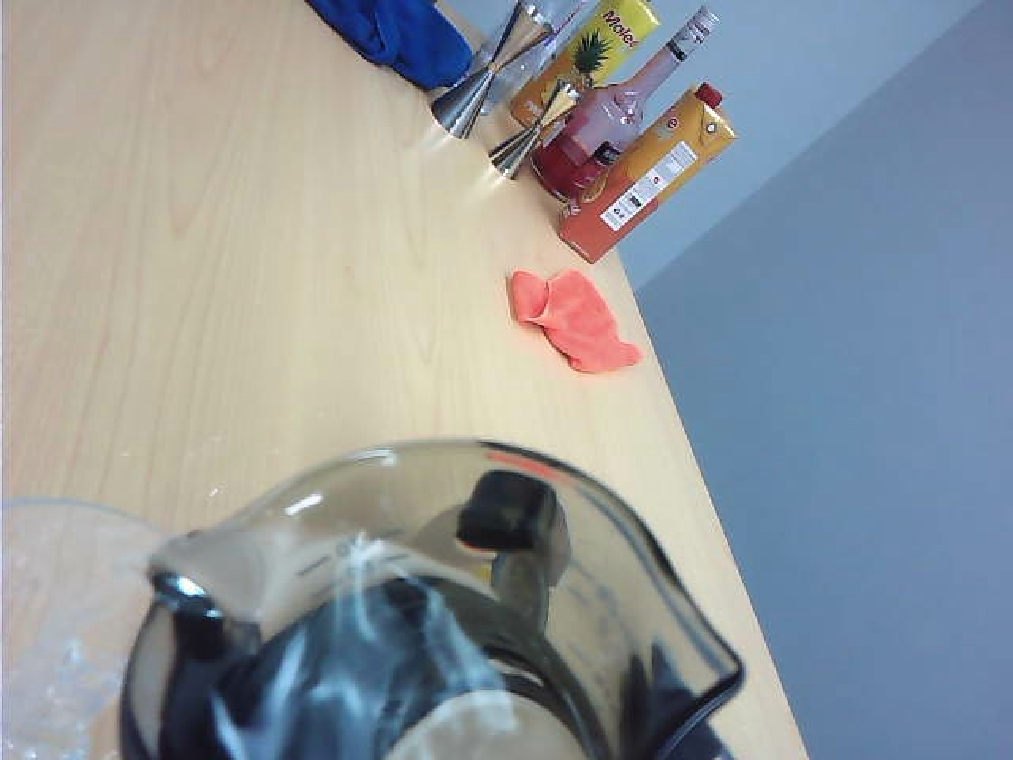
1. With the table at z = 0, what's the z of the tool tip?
The drop is 25 cm.
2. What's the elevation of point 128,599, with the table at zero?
Its height is 0 cm.
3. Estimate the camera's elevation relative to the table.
It's 32 cm up.
